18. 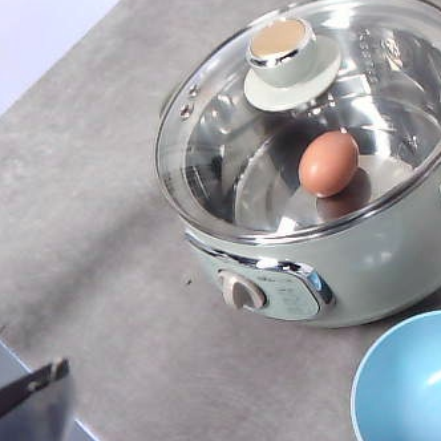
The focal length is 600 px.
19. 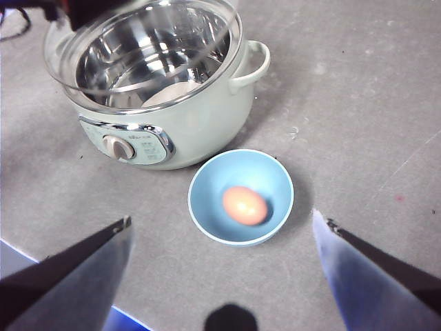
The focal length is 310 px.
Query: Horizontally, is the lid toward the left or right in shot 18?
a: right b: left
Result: a: right
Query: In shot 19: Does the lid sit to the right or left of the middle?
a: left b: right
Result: a: left
